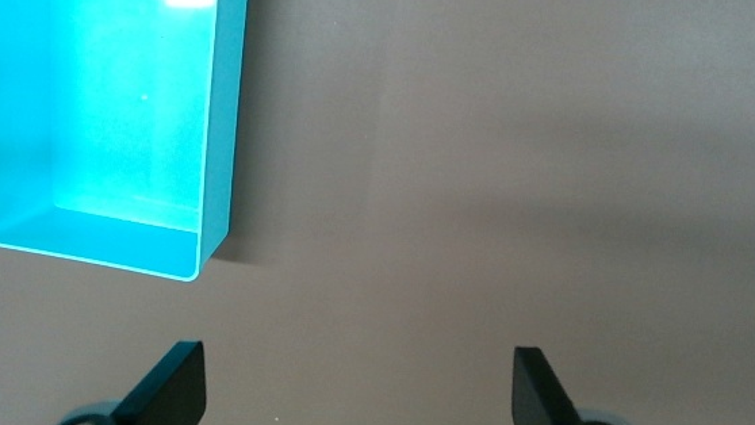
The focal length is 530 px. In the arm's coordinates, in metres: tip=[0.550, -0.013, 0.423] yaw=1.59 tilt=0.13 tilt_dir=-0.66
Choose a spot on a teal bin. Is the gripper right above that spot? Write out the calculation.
Teal bin: at (219, 118)
Going straight down, the gripper lands at: (416, 159)
Gap right in the image ≈ -0.196 m
Gap up in the image ≈ 0.053 m
Image right, in the arm's axes = (cos(yaw), sin(yaw)) = (cos(1.59), sin(1.59)) = (-0.019, 1.000)
Image up, in the arm's axes = (-sin(yaw), cos(yaw)) = (-1.000, -0.019)
Move = gap right × image right + gap up × image up = -0.196 × (-0.019, 1.000) + 0.053 × (-1.000, -0.019) = (-0.049, -0.197) m
Target = tip + move = (0.550, -0.013) + (-0.049, -0.197) = (0.501, -0.210) m
Distance to move = √((-0.049)² + (-0.197)²) = 0.203 m
Lined up (within 0.02 m)? 0.203 ≥ 0.02, so no
